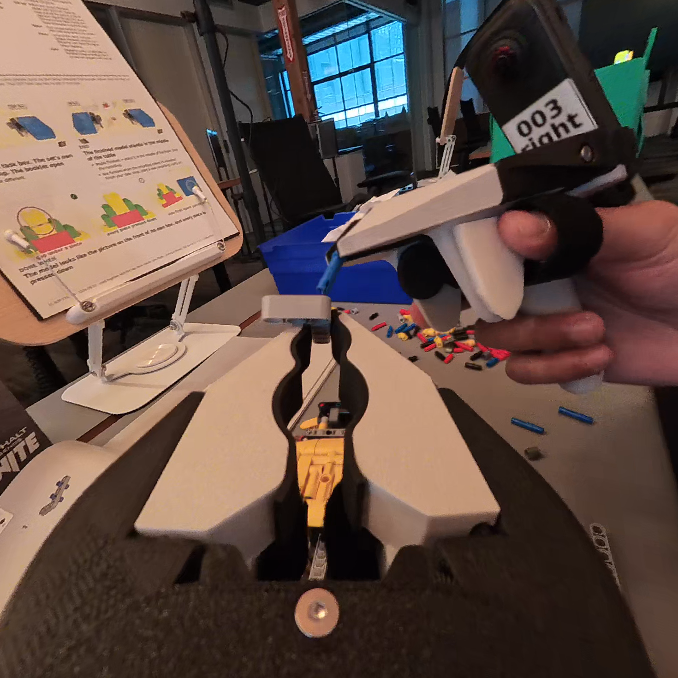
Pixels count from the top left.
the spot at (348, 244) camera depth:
13.5 cm
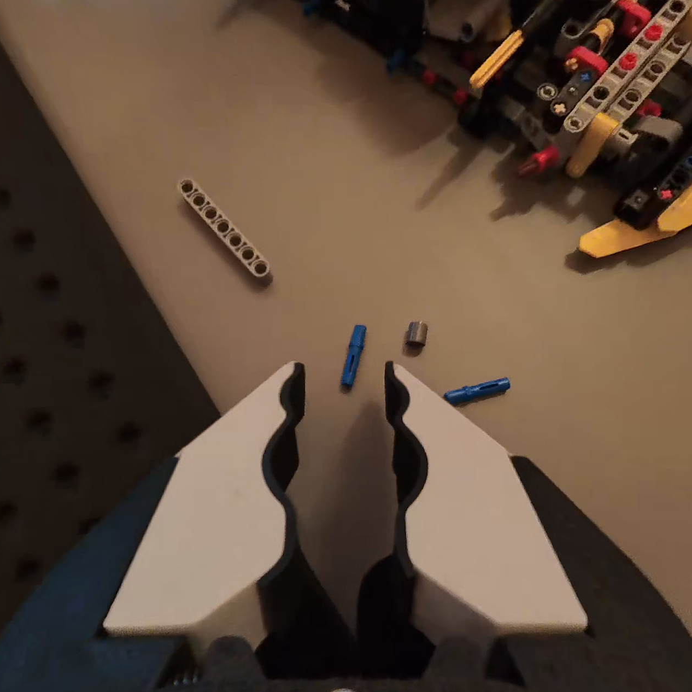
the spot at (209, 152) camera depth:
20.6 cm
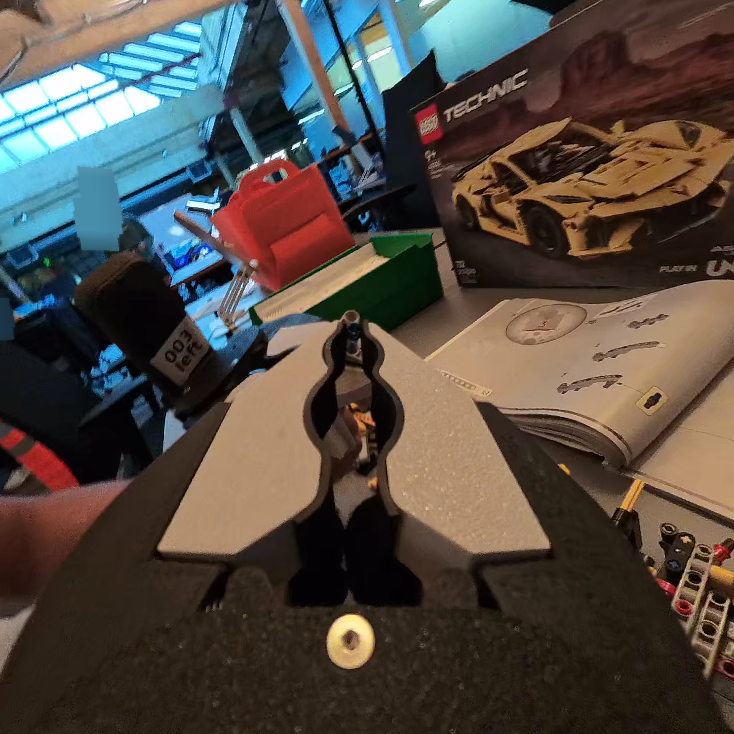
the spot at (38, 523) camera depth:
34.3 cm
